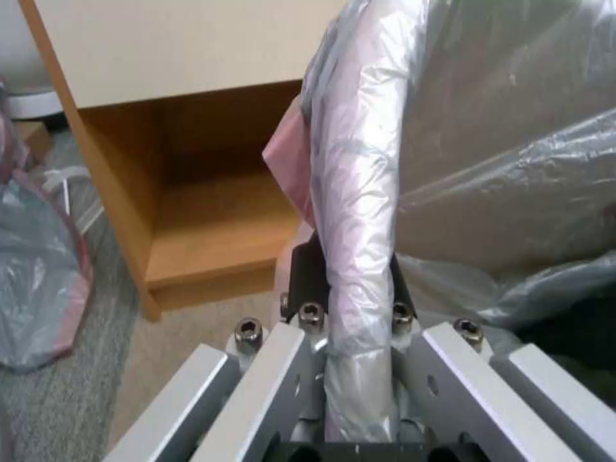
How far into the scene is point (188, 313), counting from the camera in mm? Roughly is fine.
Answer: 516 millimetres
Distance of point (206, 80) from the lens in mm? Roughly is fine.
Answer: 348 millimetres
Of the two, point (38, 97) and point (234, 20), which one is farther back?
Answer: Point (38, 97)
